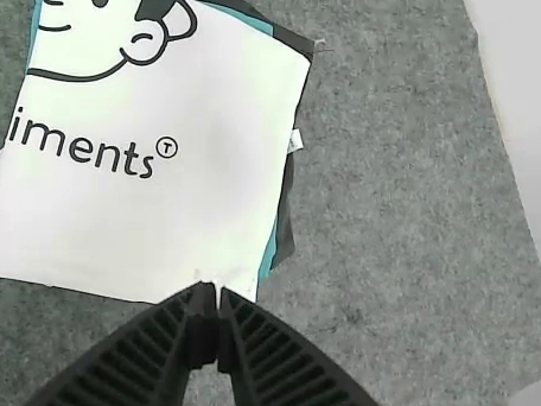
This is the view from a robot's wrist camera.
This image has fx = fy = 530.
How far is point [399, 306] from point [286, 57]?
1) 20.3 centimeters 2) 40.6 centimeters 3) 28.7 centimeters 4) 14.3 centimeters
1
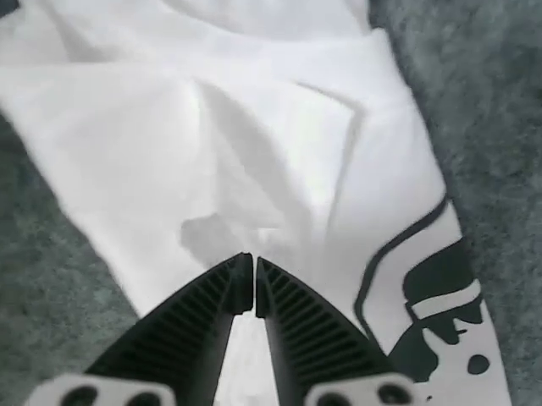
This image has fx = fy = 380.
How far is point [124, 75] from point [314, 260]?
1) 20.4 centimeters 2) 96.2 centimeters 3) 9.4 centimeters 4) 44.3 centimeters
3
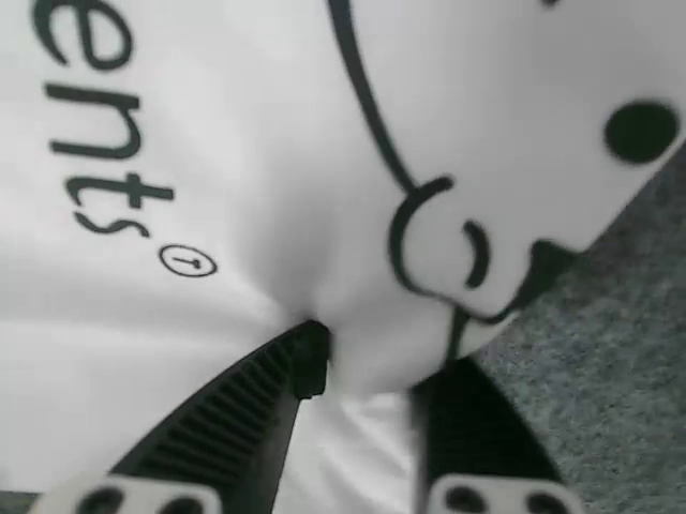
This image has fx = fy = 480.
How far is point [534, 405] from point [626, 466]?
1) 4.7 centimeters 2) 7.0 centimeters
1
